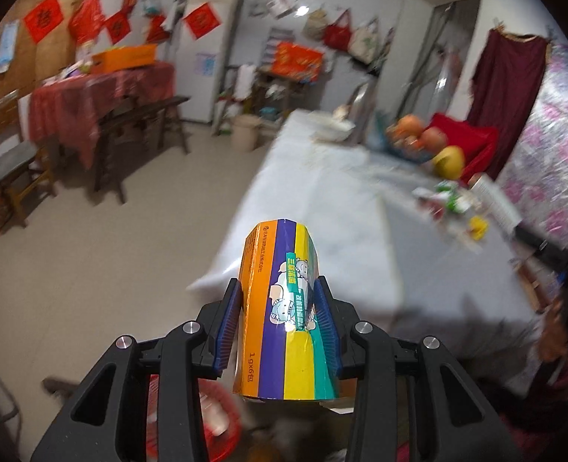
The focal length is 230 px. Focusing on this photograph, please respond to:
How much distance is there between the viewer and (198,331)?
0.248 feet

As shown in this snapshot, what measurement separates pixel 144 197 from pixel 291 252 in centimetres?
144.1

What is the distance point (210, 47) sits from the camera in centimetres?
166.9

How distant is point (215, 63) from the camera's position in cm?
179.8

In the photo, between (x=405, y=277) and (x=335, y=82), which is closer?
(x=405, y=277)

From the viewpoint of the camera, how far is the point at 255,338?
0.093m

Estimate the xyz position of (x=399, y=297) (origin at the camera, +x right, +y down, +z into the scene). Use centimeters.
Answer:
(13.7, 7.9, 23.9)

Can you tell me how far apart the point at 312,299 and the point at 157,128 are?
2.216 metres

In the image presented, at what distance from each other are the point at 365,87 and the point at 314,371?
0.664 metres

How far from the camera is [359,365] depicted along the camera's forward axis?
0.209ft

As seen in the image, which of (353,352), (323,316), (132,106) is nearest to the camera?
(353,352)

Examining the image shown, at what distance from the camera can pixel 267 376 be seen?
0.259 feet

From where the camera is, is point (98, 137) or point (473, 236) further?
point (98, 137)

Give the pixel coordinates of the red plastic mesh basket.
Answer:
[218,428]

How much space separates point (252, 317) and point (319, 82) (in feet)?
8.553

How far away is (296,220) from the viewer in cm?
29.5

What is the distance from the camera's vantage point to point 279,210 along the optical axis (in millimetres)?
301

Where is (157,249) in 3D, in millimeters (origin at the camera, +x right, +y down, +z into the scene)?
(-629, 93, 1021)
